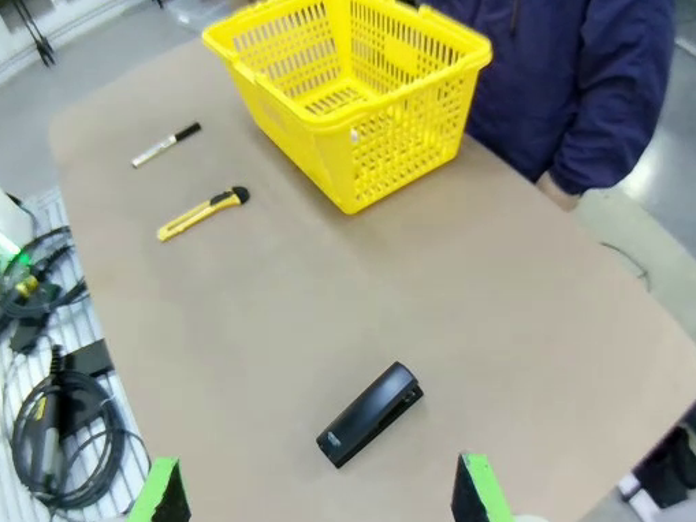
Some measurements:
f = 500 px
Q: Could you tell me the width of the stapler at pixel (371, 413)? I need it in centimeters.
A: About 4.0cm
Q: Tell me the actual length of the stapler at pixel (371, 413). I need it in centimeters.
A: About 11.3cm
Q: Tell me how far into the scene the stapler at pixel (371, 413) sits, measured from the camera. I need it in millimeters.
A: About 459mm
